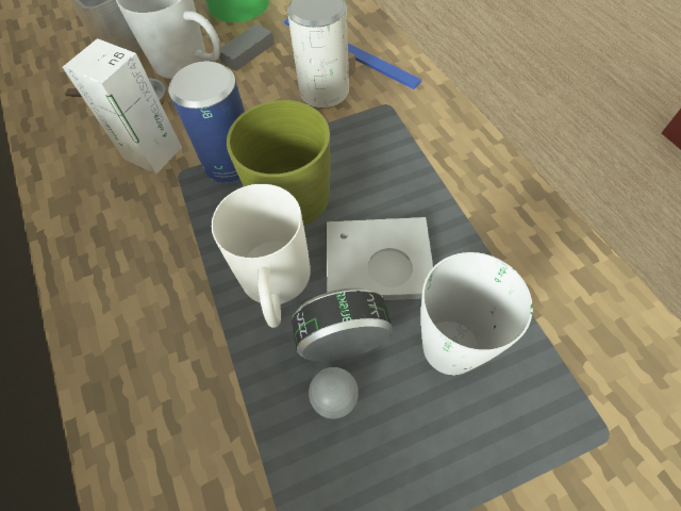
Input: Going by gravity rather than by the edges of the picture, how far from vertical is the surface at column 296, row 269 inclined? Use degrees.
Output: 1
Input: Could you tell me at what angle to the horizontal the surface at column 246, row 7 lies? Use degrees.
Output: 90
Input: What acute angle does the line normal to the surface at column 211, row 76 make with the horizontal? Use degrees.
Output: 90
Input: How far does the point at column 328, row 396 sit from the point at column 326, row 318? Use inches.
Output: 2.6
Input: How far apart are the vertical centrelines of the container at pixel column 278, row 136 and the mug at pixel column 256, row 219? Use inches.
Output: 4.0
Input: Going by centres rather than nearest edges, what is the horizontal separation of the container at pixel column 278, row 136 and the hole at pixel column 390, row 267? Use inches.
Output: 5.9
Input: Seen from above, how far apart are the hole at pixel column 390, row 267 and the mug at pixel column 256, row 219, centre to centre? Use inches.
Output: 4.7
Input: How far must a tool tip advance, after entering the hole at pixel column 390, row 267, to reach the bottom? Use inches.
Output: 0.2
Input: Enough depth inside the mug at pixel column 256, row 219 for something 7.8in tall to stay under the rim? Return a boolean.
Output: False
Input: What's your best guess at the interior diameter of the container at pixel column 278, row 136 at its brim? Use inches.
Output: 3.7
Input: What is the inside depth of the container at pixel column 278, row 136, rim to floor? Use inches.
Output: 3.7
